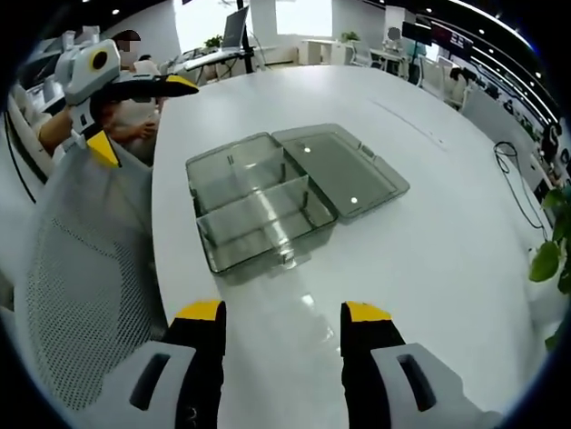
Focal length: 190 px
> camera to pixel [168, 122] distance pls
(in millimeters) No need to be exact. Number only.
417
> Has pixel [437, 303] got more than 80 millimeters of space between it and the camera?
yes
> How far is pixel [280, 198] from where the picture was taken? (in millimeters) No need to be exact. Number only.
189
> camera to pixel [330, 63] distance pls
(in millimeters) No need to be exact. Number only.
3167
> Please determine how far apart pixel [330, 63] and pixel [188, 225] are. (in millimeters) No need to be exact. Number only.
4594
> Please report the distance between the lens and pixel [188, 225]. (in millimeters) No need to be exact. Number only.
215
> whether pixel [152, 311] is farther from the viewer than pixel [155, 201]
no
